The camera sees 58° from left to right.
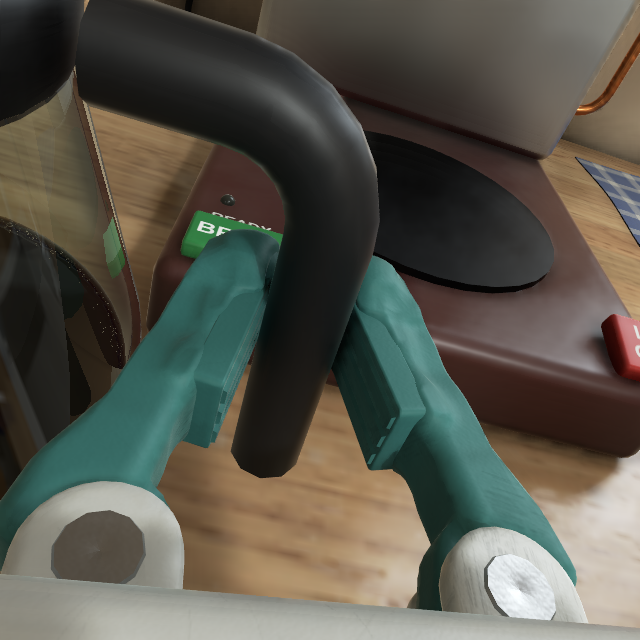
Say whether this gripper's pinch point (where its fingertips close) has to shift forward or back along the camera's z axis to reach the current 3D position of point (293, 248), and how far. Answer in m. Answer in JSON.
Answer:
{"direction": "back", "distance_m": 0.030}

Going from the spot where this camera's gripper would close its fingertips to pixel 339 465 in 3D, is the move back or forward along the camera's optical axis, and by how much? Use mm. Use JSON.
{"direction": "forward", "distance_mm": 77}

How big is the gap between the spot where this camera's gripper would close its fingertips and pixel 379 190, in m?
0.164

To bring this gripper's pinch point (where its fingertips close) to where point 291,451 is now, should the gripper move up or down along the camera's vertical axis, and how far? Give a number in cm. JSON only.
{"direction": "down", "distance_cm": 3.6}

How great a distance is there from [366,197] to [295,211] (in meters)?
0.011

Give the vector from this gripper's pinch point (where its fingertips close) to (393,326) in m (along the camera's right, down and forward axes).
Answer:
(0.018, 0.009, -0.016)

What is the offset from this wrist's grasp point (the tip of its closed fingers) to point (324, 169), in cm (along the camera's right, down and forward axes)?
(0.5, -1.4, -4.1)

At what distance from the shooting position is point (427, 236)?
0.253 meters

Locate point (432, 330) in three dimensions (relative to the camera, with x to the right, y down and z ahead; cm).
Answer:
(4.1, 0.4, 20.8)

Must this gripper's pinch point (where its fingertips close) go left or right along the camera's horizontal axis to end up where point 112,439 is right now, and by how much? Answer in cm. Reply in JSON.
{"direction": "left", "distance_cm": 2.2}

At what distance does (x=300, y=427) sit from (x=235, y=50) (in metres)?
0.073

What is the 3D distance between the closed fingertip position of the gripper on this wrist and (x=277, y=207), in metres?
0.125

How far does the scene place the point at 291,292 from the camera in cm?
9.7

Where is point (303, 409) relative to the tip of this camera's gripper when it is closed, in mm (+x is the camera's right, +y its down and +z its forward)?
(1, 25, -8)

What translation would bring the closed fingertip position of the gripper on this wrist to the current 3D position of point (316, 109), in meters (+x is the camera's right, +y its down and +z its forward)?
(0.004, -0.022, -0.044)

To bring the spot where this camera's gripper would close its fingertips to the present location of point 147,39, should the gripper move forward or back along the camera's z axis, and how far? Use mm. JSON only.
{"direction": "back", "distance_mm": 49}

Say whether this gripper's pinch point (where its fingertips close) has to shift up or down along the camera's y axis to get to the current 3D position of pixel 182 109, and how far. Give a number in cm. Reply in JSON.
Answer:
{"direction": "up", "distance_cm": 2.1}

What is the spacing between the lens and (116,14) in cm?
7.4

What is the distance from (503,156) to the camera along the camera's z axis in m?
0.379

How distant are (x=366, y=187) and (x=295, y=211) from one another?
0.45 inches
